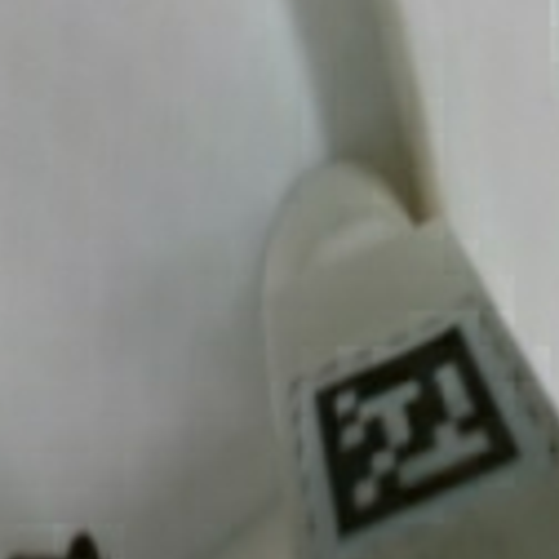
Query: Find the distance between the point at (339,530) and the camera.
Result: 7.8 centimeters or so.
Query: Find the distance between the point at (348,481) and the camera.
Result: 8.2 centimeters or so.
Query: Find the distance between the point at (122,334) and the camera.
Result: 14.4 centimeters or so.
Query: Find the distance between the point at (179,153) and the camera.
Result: 13.9 centimeters or so.
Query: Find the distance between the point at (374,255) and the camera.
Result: 11.3 centimeters or so.
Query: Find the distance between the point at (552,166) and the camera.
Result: 11.8 centimeters or so.
